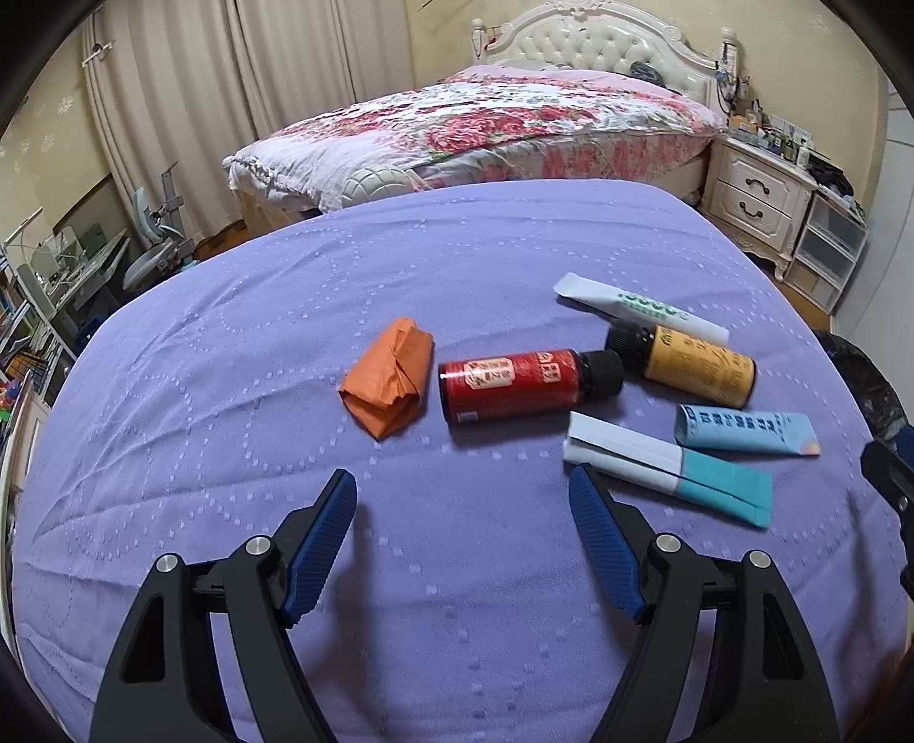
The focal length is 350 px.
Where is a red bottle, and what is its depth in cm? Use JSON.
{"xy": [514, 383], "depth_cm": 12.4}
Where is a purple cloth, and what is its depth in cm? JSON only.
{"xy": [286, 320], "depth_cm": 19.7}
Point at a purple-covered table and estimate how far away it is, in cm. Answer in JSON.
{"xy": [457, 275], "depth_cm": 20.2}
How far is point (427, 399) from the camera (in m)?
0.149
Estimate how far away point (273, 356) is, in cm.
17.9
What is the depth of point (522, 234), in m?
0.225
